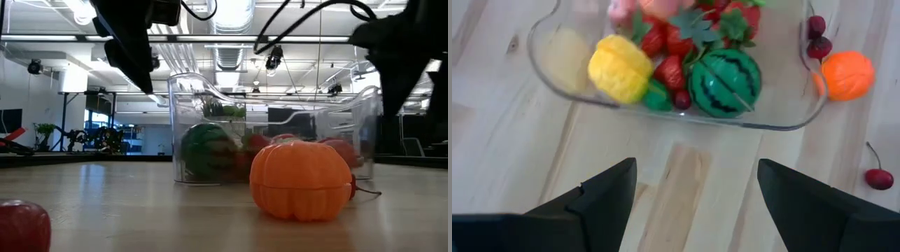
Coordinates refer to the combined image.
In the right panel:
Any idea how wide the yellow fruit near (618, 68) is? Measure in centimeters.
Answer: about 4.9 centimeters
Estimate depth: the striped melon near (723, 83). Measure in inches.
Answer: about 7.0 inches
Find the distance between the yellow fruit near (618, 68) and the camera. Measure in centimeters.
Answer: about 17.7 centimeters
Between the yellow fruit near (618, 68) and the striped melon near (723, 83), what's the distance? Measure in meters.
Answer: about 0.083 meters
